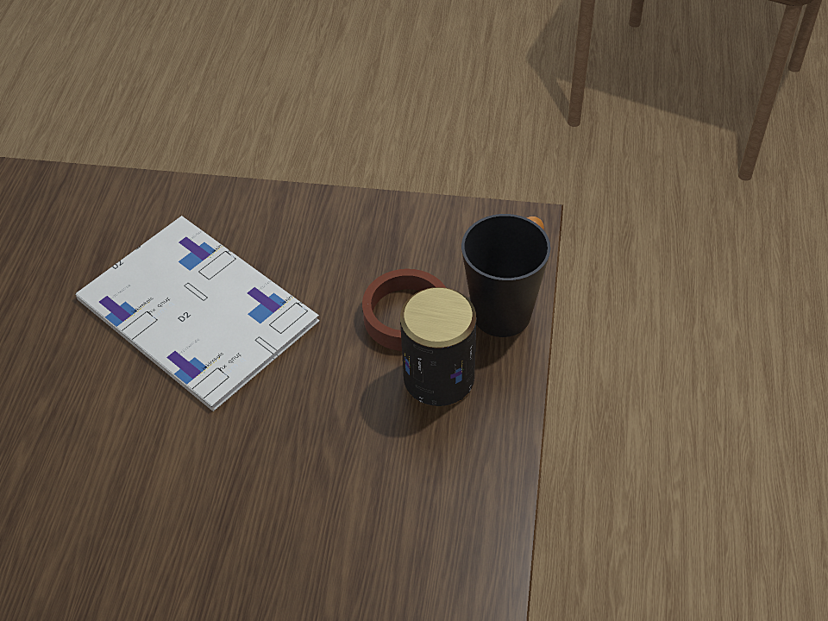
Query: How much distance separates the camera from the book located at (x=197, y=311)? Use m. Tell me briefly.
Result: It's 1.21 m away.
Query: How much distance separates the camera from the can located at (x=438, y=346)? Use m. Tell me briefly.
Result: It's 1.06 m away.
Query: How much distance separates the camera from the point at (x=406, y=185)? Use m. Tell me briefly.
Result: It's 2.31 m away.
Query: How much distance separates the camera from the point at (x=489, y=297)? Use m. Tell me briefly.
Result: It's 1.13 m away.
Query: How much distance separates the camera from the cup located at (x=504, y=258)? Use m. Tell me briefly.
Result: It's 1.19 m away.
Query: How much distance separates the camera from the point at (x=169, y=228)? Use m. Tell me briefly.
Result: It's 1.29 m away.
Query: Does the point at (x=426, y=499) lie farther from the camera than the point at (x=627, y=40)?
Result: no
